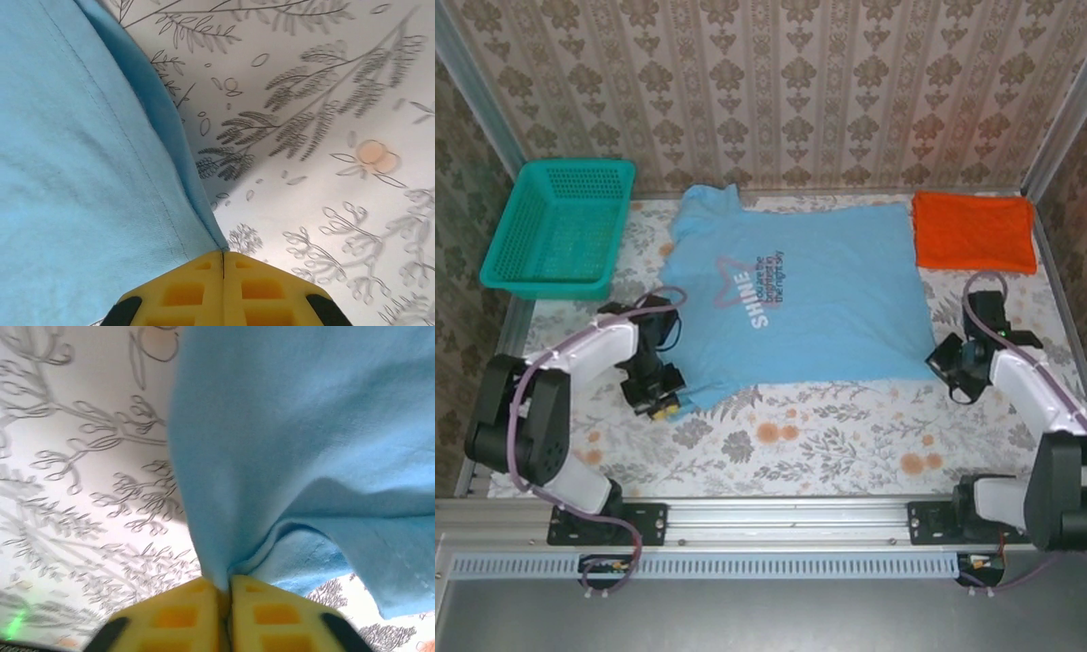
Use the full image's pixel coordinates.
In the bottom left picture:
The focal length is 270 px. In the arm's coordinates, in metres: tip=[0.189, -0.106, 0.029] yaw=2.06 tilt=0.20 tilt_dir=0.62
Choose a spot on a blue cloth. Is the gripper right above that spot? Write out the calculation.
Blue cloth: pixel (299, 434)
Going straight down, the gripper lands at: (222, 541)
Offset right in the picture ≈ 0.022 m
Offset up in the picture ≈ 0.050 m
Picture right, in the arm's axes = (cos(yaw), sin(yaw)) = (cos(2.06), sin(2.06)) = (-0.470, 0.883)
Picture up, in the arm's axes = (-sin(yaw), cos(yaw)) = (-0.883, -0.470)
Move = offset right × picture right + offset up × picture up = 0.022 × (-0.470, 0.883) + 0.050 × (-0.883, -0.470) = (-0.054, -0.004) m
Goal = tip + move = (0.189, -0.106) + (-0.054, -0.004) = (0.135, -0.110) m
Distance to move = √((-0.054)² + (-0.004)²) = 0.054 m
Lined up (within 0.02 m)? 0.054 ≥ 0.02, so no
